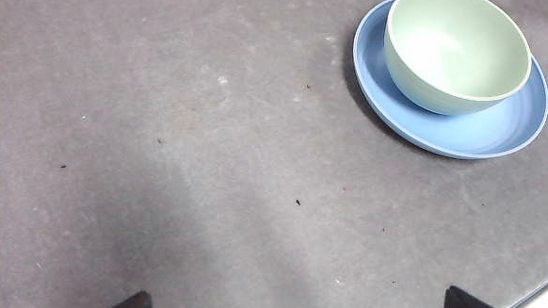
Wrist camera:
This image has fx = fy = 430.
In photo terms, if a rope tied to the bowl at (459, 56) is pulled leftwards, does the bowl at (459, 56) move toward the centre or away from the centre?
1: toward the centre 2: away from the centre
1: toward the centre
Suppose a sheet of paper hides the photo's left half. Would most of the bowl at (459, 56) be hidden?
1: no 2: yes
1: no
